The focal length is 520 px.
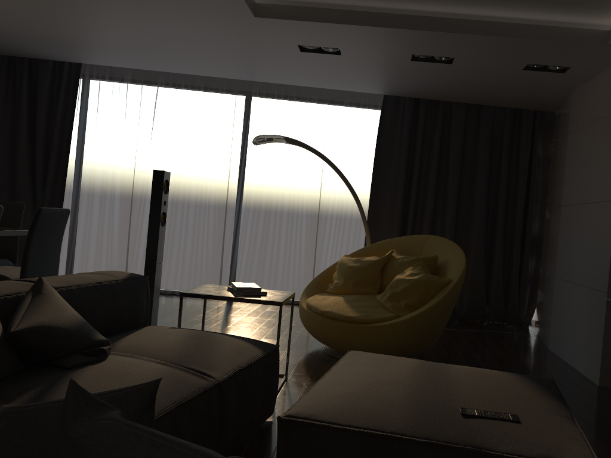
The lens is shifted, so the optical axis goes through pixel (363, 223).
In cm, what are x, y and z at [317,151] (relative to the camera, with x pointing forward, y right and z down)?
(496, -43, -68)

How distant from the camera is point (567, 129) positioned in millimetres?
5179

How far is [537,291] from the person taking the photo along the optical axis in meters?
6.18

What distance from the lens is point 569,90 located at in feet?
16.5

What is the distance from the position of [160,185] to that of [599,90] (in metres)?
3.56

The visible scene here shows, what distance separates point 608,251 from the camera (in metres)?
3.97

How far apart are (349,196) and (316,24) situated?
270cm

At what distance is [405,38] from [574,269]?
245 cm

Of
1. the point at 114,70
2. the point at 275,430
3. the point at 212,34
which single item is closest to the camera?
the point at 275,430

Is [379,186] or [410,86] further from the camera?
[379,186]

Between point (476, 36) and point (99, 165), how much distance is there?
180 inches

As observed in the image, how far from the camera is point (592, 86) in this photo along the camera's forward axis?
15.0 ft

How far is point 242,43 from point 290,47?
416 mm

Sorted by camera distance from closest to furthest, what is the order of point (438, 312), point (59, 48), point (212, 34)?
point (438, 312) < point (212, 34) < point (59, 48)

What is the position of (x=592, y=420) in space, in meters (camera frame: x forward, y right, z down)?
(3.15, 1.38, 1.18)

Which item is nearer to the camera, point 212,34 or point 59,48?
point 212,34

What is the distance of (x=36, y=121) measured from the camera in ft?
19.3

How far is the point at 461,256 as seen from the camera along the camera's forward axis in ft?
13.6

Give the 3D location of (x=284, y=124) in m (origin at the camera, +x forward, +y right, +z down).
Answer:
(6.31, -0.94, -1.20)

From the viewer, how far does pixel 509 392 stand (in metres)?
2.12

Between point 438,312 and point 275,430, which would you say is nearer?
point 275,430

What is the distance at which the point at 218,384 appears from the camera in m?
2.08

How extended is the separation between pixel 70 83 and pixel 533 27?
5.05 meters
